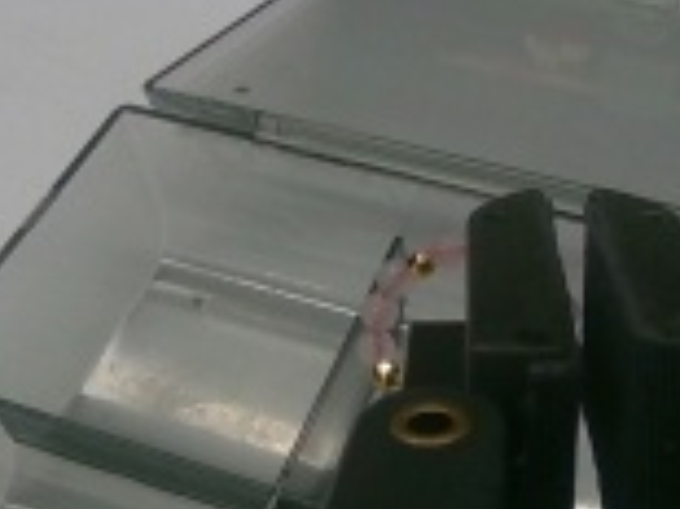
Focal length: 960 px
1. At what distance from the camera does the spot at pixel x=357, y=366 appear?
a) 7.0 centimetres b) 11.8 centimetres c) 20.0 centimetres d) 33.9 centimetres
c)
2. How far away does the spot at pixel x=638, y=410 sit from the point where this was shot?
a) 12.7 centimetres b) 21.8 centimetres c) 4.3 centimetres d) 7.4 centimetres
d)
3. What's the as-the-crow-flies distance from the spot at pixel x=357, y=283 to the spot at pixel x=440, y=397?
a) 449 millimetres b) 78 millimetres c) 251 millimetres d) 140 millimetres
d)
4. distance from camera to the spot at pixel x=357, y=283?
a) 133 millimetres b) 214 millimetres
b)
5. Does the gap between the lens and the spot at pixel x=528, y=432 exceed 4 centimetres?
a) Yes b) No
a)
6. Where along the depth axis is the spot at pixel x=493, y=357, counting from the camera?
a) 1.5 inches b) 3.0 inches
b)
